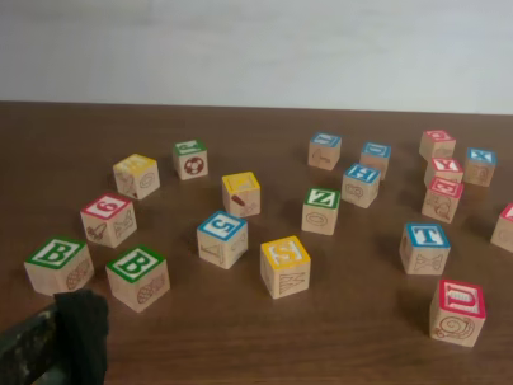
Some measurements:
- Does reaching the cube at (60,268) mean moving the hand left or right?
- Left.
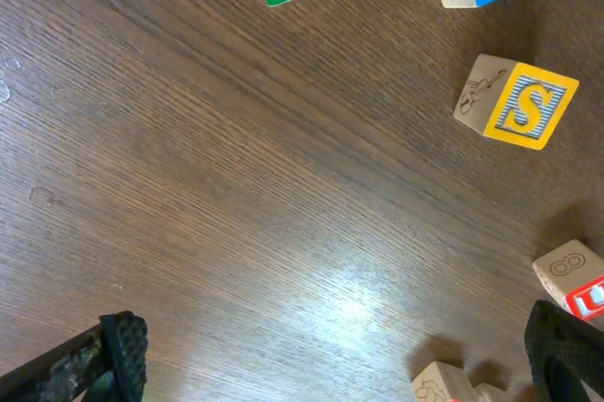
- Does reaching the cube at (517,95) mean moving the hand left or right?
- Right.
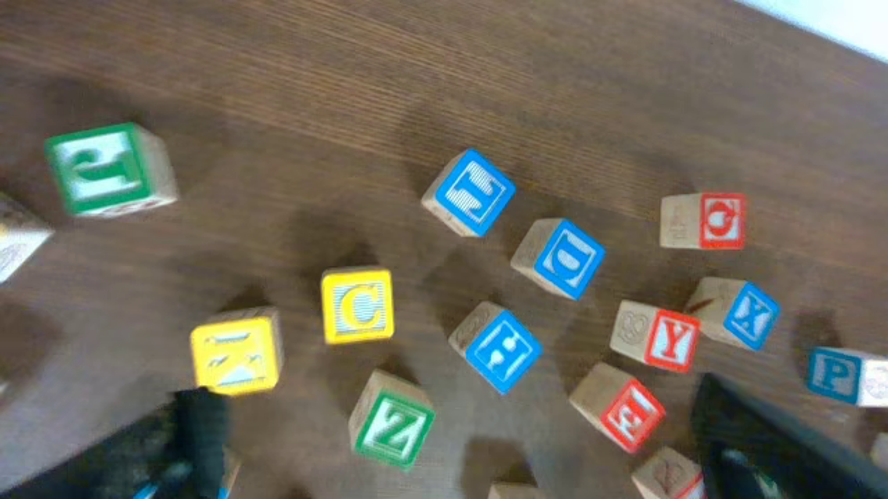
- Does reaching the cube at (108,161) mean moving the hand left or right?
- Left.
